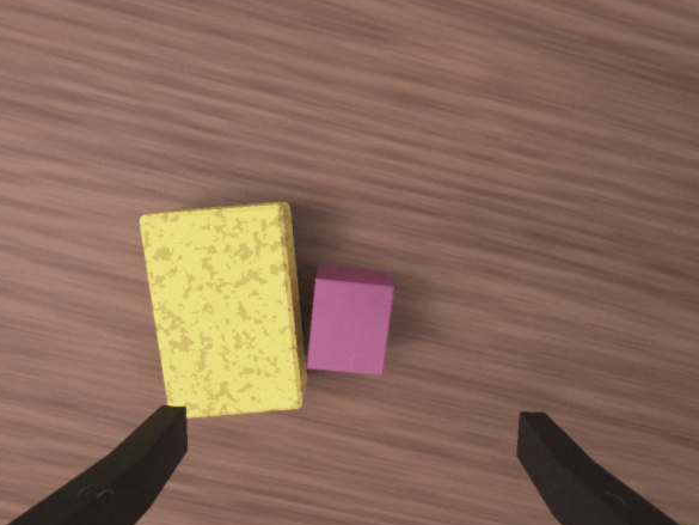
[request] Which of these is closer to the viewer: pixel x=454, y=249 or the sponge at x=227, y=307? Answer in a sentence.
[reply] The sponge at x=227, y=307 is nearer the lens.
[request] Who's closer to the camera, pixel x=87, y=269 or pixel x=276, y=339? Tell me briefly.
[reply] pixel x=276, y=339
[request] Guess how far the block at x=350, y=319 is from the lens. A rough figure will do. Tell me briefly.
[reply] Looks like 22 cm.
